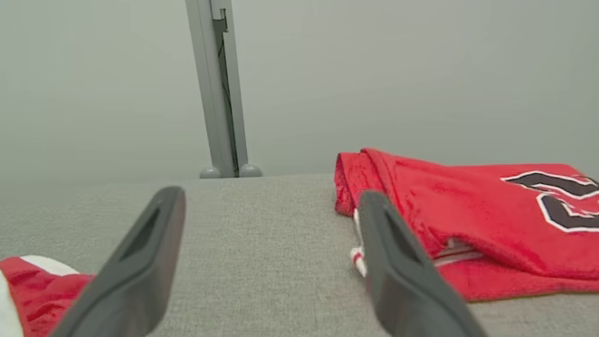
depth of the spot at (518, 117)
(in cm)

Roughly 73.6 cm.

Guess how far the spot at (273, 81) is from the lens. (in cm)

It's about 71.8 cm away.

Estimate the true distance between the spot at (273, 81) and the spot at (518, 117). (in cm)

I'd say 39.9 cm.

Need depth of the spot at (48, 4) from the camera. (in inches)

I'd say 26.4 in.

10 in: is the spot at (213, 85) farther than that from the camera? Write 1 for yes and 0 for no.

1

